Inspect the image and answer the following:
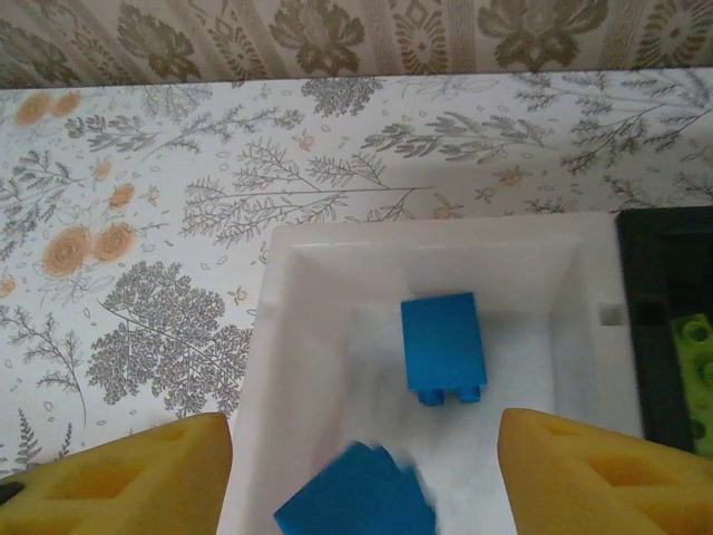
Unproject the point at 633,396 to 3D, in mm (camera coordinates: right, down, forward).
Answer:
(74, 35, 117)

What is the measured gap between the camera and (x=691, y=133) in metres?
0.221

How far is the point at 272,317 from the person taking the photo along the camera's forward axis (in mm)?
157

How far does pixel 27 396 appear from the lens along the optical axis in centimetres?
27.1

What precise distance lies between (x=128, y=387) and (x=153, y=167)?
0.160 meters

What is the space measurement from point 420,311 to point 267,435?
80mm

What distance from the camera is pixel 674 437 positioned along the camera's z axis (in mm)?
111

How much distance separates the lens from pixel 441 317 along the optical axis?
0.184 m

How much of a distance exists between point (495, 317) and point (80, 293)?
268 millimetres

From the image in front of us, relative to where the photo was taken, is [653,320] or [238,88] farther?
[238,88]

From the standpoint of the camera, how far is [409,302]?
7.49 inches

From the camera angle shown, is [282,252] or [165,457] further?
[282,252]

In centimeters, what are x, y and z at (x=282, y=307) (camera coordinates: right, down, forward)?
(-2.8, 1.5, 15.9)

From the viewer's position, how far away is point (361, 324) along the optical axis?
0.229 metres

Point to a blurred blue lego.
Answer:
[357, 502]

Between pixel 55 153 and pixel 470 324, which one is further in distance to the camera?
pixel 55 153

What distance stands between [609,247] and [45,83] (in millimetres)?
518

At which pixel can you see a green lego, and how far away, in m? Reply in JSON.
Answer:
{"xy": [696, 346], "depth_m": 0.162}

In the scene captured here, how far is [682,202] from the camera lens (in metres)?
0.209
